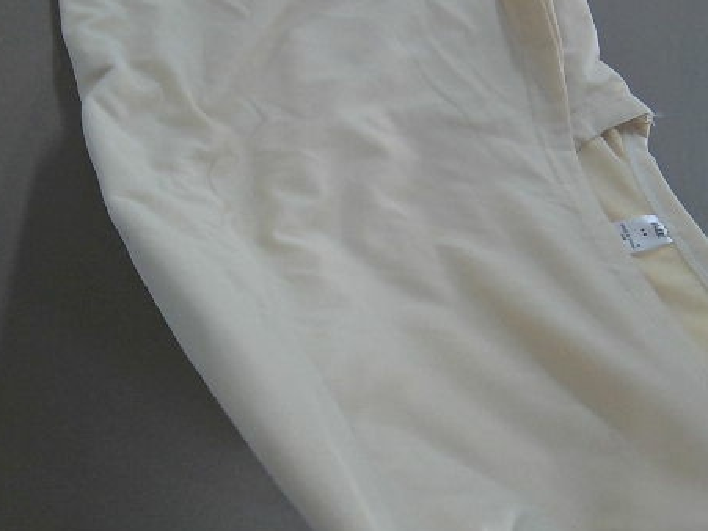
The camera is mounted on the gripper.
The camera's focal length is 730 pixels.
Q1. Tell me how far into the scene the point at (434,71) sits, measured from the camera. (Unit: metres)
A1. 0.367 metres

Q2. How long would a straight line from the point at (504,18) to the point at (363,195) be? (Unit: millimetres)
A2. 140 millimetres

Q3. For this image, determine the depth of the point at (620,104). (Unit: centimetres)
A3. 42.2 centimetres

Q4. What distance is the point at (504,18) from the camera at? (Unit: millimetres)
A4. 394 millimetres

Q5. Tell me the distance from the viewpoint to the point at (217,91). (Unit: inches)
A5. 12.2 inches

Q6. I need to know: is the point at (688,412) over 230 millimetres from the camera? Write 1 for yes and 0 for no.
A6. 1

